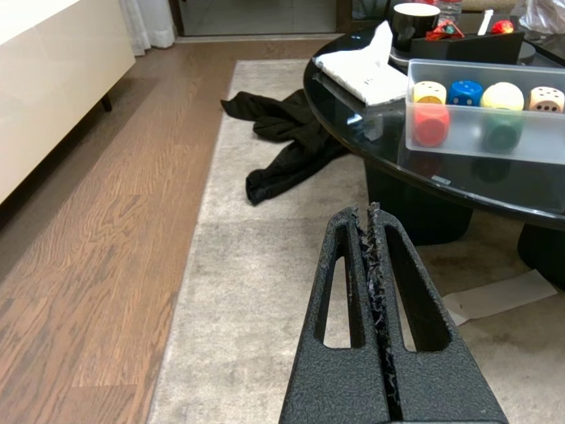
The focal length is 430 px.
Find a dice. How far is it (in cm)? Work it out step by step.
Location: (545, 96)
Edges: (530, 97), (564, 101)
Span in pixels = √((564 − 530)² + (101 − 97)²) = 34 px
Actual span ≈ 4.8 cm
Distance from the camera = focal length × actual span / span in pixels = 430 × 4.8 / 34 = 60.7 cm
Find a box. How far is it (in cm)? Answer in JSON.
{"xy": [551, 136], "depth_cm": 56.6}
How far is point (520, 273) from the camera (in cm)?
99.4
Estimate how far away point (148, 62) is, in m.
2.021
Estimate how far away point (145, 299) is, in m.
0.944
